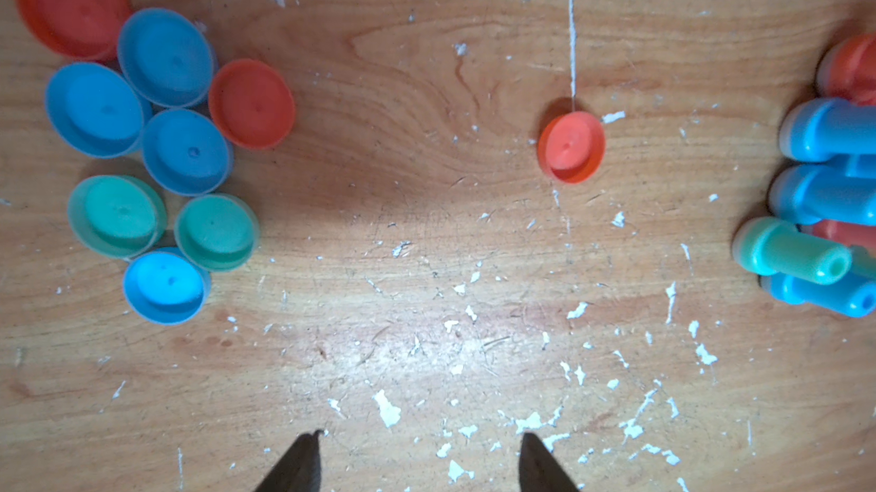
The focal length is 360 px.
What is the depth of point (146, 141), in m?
0.117
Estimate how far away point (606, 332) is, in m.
0.180
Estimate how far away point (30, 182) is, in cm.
11.9
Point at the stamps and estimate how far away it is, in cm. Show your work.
Position in the image: (836, 202)
Edges: (835, 169), (835, 220)
Apparent size = 220 - 169 = 51 px
Real size ≈ 2.2 cm
Distance from the camera = focal length · real size / apparent size = 360 · 2.2 / 51 = 15.5 cm
